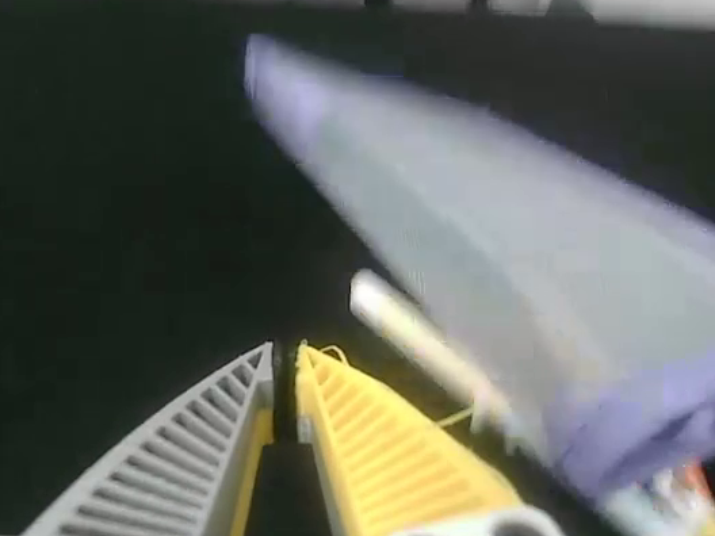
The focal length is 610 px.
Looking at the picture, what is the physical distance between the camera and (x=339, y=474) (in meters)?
0.10

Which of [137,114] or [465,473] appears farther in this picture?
[137,114]

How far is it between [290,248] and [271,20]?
0.16 metres

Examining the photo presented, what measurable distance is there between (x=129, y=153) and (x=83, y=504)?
285 mm

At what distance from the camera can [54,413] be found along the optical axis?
23.5cm

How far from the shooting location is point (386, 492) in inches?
3.52

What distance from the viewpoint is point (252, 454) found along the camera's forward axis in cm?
10.9

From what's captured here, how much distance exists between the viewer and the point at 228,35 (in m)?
0.36

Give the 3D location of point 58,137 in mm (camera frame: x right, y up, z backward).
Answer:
(-165, 72, -338)

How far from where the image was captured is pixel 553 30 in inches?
15.47

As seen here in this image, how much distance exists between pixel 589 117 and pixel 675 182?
0.07 m

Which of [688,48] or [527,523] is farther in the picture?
[688,48]

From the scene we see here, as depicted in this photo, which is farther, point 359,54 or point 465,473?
point 359,54

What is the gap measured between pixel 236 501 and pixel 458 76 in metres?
0.33

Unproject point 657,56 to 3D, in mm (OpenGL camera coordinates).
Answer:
(194, 137, -394)

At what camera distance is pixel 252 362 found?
129mm

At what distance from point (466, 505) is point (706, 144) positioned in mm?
338

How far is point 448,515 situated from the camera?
8.3 cm

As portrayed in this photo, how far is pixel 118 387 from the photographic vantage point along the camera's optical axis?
0.800 feet

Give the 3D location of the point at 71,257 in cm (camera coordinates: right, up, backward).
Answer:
(-13.4, 0.5, -28.8)

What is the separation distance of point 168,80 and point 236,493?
303mm
